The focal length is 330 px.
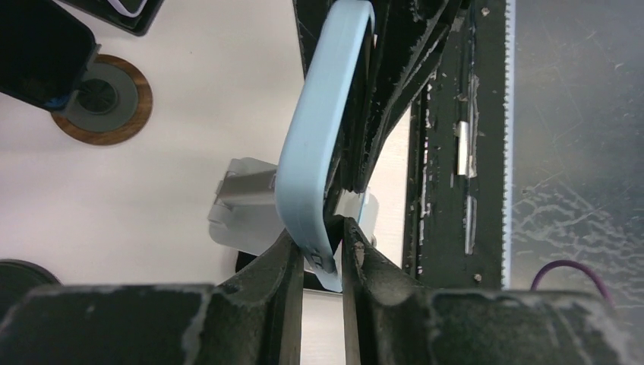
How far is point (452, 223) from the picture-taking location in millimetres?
403

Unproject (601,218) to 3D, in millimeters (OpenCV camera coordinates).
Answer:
(381, 49, 452)

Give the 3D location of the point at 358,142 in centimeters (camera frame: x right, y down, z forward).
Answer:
(1.2, -1.6, 13.1)

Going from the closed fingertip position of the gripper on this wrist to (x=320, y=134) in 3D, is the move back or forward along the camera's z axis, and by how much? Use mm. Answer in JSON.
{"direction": "back", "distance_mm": 71}

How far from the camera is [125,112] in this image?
328 mm

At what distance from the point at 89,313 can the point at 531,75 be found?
1.780ft

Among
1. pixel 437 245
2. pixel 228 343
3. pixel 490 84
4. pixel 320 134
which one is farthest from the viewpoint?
pixel 490 84

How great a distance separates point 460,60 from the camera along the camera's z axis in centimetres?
42.7

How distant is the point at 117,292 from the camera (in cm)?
3.4

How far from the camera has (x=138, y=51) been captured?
1.129 ft

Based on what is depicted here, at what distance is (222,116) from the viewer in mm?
356

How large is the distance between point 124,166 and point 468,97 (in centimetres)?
41.0

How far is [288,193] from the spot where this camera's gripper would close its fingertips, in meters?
0.074

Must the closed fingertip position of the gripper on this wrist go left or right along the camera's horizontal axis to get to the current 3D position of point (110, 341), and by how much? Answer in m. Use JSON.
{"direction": "left", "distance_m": 0.019}

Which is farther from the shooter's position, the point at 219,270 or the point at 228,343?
the point at 219,270

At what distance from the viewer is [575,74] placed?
466 millimetres

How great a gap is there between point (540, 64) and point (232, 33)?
414 millimetres

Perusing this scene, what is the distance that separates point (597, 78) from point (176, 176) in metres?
0.585

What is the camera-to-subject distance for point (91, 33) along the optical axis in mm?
265

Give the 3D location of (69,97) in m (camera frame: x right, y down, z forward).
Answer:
(-0.208, -0.069, 0.262)

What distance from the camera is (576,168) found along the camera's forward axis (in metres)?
0.450

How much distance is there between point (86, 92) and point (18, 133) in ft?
0.244

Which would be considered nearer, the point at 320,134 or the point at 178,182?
the point at 320,134

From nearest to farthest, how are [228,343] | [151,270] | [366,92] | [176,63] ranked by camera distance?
[228,343]
[366,92]
[151,270]
[176,63]

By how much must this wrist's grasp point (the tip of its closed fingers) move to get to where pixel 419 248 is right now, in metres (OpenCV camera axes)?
(0.113, 0.059, 0.244)

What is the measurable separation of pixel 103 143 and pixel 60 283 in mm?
139

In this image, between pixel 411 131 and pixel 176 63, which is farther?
pixel 411 131
